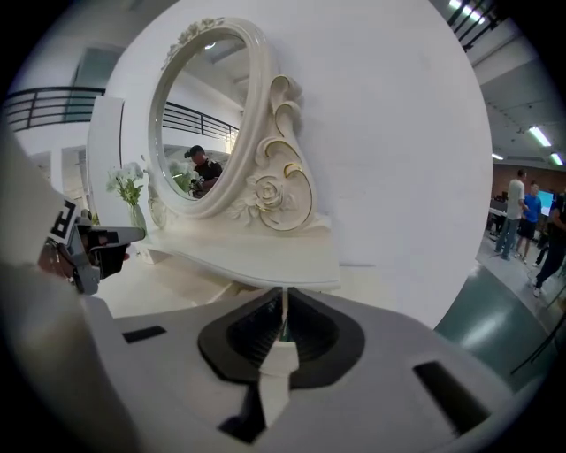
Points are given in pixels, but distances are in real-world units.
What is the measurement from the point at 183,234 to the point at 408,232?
614mm

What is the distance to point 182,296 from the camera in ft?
0.75

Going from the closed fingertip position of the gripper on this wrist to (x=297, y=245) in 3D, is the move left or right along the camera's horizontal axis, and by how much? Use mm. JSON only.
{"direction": "right", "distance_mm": 31}

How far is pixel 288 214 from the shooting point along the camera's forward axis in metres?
0.26

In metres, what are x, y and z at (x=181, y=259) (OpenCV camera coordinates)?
(-0.352, 0.126, 0.379)

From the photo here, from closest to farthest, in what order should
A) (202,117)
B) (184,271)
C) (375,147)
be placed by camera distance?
1. (375,147)
2. (184,271)
3. (202,117)

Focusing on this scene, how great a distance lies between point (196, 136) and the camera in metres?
3.54

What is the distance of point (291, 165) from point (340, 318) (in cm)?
23.0

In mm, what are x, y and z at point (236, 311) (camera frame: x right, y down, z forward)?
(-28, 52, 67)

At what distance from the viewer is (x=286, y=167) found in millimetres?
235

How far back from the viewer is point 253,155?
0.785ft

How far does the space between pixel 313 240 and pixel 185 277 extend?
1.134 feet

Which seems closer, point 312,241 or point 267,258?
point 267,258

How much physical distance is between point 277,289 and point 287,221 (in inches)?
6.93

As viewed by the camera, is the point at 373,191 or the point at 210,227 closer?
the point at 373,191

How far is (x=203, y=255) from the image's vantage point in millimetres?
229

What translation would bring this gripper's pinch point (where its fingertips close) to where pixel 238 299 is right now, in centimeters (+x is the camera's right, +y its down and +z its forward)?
(-2.5, 0.0, -2.5)

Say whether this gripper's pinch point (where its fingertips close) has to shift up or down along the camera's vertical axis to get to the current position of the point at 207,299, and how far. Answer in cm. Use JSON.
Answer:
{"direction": "down", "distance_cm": 10.5}

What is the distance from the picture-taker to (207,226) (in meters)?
0.34

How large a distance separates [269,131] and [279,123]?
0.03m

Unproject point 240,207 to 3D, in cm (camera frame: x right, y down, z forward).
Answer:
(-10.0, -3.4, 29.3)

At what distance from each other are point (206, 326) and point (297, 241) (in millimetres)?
223

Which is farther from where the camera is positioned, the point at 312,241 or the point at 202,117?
the point at 202,117

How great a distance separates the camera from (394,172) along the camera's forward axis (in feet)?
0.69

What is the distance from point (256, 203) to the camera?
0.854 feet

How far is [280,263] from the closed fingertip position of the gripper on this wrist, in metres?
0.09

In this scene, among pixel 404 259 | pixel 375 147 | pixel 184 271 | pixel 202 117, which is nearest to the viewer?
pixel 375 147
